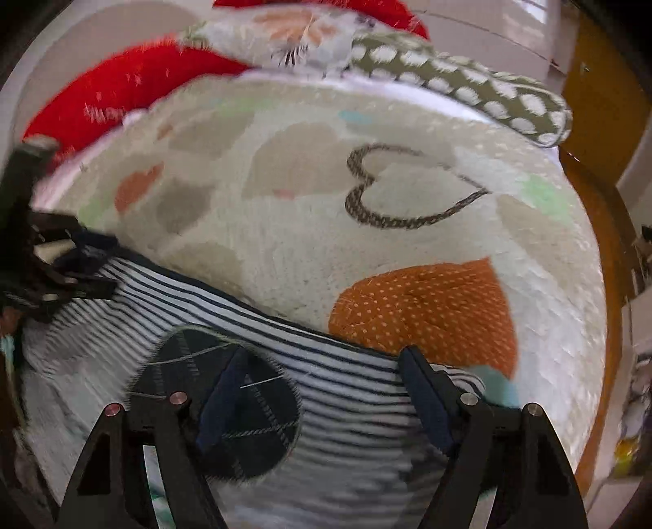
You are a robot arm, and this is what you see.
Using depth, how far is the surface at (117, 320) from the surface at (355, 122)? Roughly is fine. -> Somewhere around 300 millimetres.
Verify: the surface at (117, 320) has smaller depth from the camera than the surface at (245, 79). (yes/no) -> yes
Depth of the surface at (238, 245) from the viewer? Roughly is fine. -> Maybe 169 millimetres.
What's the spatial distance between the surface at (245, 79) and the surface at (415, 257)? Roughly is fine. -> Roughly 508 millimetres in a straight line.
what is distance of the surface at (446, 420) to the camera
Roughly is fine. -> The depth is 65 millimetres.
If I'm looking through this camera, how far away is the surface at (432, 466)? Roughly is fine. -> 91 millimetres, roughly.
